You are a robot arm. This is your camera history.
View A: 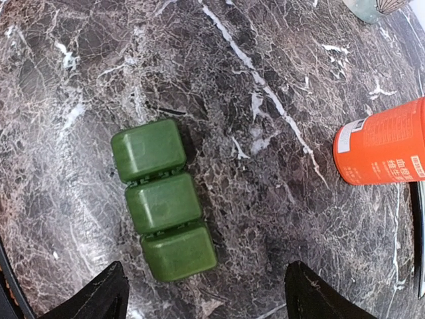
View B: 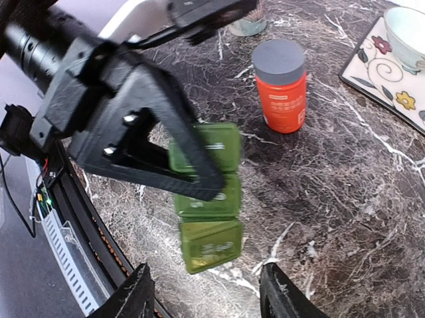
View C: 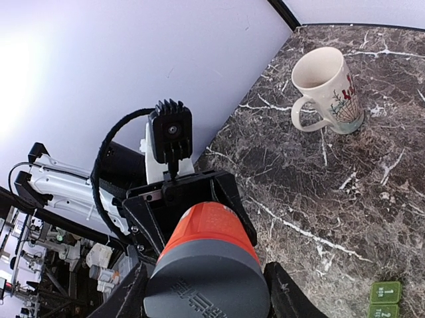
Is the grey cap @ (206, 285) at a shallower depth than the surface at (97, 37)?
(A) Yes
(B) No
(A)
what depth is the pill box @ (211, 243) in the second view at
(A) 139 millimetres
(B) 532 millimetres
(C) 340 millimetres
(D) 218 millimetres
(A)
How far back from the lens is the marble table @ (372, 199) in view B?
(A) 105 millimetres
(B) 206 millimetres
(B)
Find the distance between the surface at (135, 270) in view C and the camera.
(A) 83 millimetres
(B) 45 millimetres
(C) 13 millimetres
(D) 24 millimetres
(A)
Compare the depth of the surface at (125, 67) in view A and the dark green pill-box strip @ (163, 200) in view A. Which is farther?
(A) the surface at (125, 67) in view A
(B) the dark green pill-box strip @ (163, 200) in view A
(A)
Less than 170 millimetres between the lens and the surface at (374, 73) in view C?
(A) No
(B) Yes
(A)
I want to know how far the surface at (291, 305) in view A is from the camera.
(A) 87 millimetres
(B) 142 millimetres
(A)
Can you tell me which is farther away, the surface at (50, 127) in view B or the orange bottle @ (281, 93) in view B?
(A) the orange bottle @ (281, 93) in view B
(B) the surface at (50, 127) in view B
(A)
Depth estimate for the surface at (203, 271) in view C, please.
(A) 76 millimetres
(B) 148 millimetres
(A)
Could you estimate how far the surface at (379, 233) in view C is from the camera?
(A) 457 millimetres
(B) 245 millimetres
(B)
